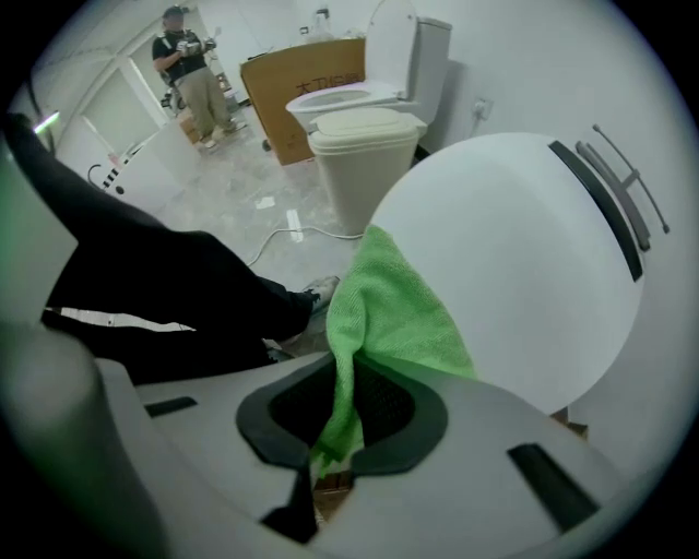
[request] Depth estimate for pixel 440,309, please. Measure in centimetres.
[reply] Its depth is about 10.9 cm.
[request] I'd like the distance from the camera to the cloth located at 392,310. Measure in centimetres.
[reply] The camera is 11.2 cm from the cloth located at 392,310.
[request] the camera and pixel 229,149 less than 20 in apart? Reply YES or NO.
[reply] NO.
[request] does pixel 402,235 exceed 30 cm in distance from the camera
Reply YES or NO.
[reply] NO.
